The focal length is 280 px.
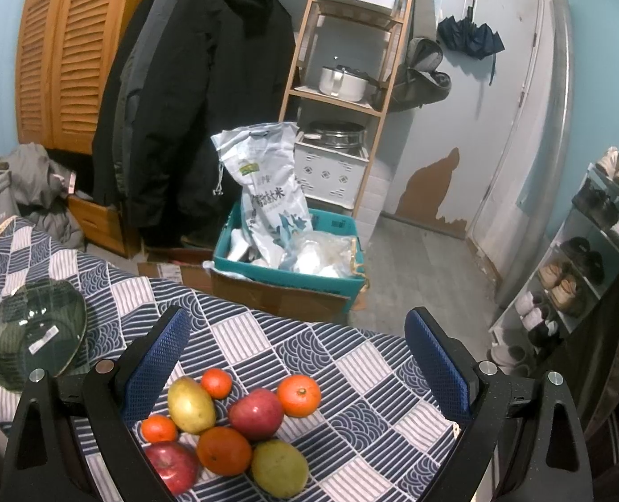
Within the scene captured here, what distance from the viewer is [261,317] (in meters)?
0.44

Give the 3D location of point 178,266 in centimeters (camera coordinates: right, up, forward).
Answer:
(-40.3, -5.2, 78.5)

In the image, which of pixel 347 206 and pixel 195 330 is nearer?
pixel 195 330

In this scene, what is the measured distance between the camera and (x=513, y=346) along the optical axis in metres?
0.94

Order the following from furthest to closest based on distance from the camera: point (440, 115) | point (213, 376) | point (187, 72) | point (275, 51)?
point (440, 115), point (275, 51), point (187, 72), point (213, 376)

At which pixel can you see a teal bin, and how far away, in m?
(288,276), 0.599 m

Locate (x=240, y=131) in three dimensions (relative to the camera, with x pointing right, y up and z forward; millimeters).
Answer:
(-152, 263, 556)

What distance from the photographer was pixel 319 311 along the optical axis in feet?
2.22

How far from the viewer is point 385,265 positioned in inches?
52.73

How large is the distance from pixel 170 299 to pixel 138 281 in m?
0.07

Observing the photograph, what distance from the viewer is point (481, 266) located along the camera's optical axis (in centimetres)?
152.3

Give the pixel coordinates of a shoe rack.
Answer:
(578, 267)

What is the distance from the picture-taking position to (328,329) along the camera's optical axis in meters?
0.45

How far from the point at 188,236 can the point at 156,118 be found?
52.1 centimetres

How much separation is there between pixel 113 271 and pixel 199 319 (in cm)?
20.2

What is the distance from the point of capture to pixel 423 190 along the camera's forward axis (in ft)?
5.27

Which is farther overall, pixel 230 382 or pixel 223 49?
pixel 223 49

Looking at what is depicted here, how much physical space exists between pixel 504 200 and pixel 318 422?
170.6 cm

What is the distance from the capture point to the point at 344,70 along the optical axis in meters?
0.68
